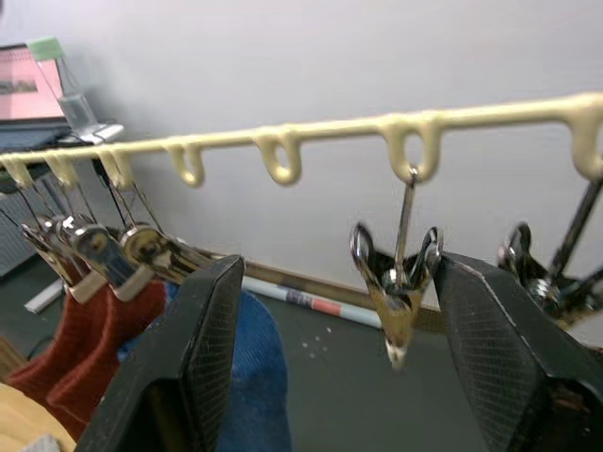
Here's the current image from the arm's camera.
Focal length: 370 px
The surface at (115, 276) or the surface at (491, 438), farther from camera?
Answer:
The surface at (115, 276).
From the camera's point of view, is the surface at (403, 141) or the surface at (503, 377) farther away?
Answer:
The surface at (403, 141).
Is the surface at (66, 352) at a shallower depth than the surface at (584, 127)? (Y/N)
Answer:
N.
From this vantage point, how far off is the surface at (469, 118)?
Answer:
83 millimetres.
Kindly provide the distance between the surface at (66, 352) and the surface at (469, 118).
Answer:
223 millimetres.
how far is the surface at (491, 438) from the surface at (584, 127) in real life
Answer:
65 millimetres.
